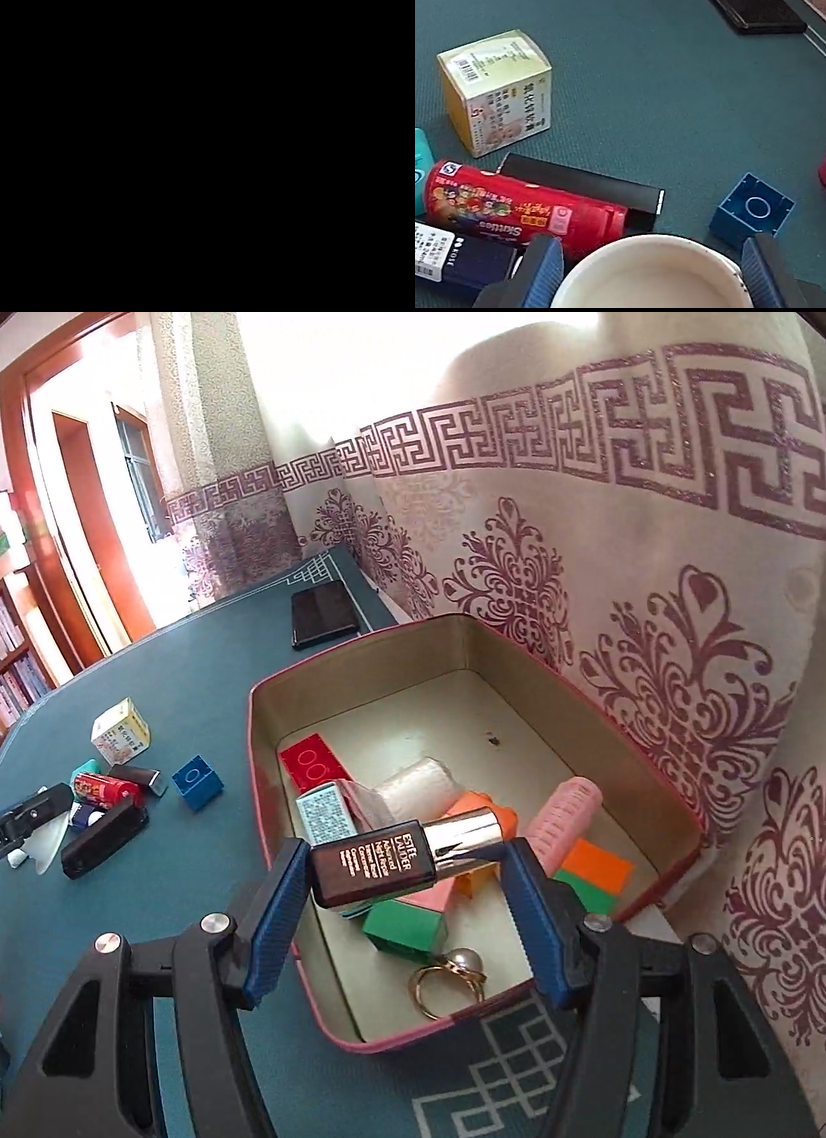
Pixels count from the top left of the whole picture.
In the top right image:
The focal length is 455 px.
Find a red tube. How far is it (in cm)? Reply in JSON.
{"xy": [523, 207], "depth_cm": 18.3}
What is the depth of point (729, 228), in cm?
21.6
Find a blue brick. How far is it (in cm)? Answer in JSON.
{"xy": [753, 211], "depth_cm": 22.5}
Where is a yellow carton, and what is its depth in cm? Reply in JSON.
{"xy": [497, 89], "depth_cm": 21.7}
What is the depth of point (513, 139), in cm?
24.8
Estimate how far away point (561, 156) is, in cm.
24.9
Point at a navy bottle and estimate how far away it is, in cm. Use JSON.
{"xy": [439, 259], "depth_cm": 17.0}
